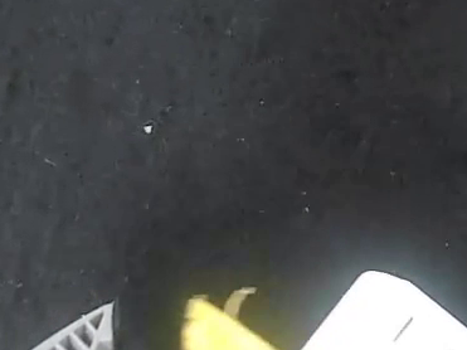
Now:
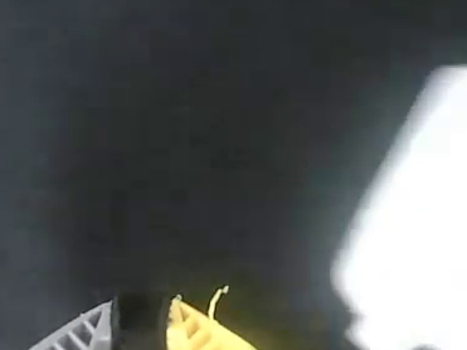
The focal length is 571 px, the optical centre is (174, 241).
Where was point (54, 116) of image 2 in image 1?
out of view
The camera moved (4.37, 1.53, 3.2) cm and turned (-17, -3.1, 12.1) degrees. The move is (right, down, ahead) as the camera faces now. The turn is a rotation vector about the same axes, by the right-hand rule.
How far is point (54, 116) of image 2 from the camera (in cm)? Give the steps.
Match in image 1: out of view, so can't triangulate
Depth by eye: about 11.6 cm
